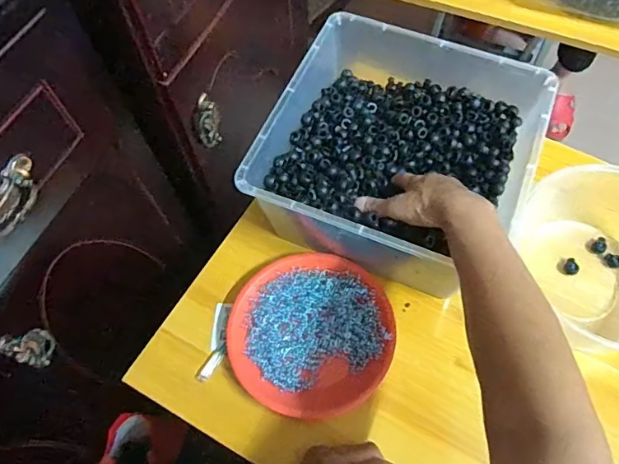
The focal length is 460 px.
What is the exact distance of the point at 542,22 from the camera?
0.85 m

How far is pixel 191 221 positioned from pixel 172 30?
0.31m

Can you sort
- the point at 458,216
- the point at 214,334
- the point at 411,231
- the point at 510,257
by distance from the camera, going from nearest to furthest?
the point at 510,257
the point at 458,216
the point at 411,231
the point at 214,334

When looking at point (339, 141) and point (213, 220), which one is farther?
point (213, 220)

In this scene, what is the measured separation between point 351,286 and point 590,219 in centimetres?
35.9

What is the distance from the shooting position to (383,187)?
1.888ft

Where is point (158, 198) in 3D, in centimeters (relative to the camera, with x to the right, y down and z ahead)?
(-21.6, -4.7, 68.1)

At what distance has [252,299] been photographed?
570mm

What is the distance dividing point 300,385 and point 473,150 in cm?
37.0

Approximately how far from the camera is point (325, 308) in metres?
0.56

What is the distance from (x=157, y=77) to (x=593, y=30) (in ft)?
2.49

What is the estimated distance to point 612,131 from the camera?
4.896 feet

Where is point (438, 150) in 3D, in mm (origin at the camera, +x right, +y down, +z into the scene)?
(171, -107, 610)

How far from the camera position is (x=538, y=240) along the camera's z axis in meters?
0.63

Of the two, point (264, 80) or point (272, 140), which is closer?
point (272, 140)

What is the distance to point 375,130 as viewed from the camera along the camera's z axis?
62.4 centimetres

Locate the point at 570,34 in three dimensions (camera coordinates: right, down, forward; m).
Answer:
(0.470, -0.354, 0.833)

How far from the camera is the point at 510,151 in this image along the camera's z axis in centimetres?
59.7

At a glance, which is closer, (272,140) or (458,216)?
(458,216)

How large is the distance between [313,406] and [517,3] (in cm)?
80.1

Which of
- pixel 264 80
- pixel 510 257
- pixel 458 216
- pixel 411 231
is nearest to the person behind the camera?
pixel 510 257

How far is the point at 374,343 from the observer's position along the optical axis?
0.54 metres

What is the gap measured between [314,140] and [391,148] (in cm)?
10.2
